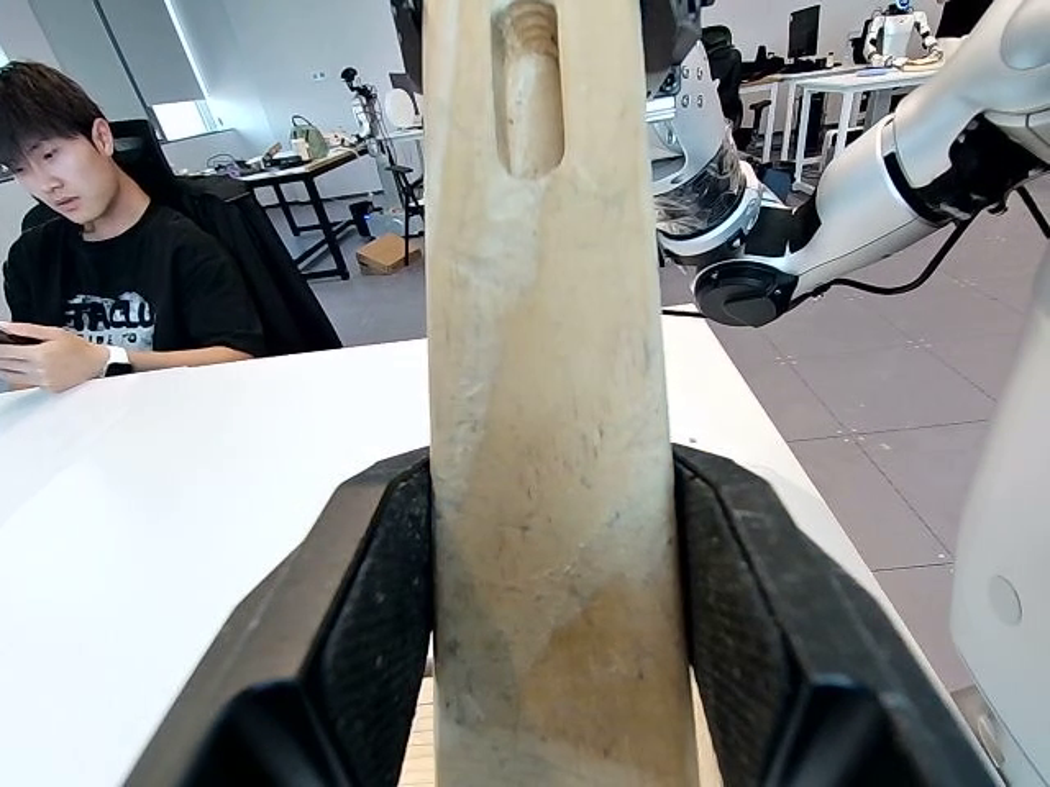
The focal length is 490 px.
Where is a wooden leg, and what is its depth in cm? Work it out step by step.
Location: (563, 676)
Edge pixels: (432, 396), (664, 391)
Size in pixels = sqrt((664 - 432)^2 + (396 - 391)^2) = 232 px
True size ≈ 3.7 cm
Depth = focal length * true size / size in pixels = 490 * 3.7 / 232 = 7.8 cm
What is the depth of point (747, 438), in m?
0.462
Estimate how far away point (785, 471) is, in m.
0.424
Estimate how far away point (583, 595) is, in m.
0.074
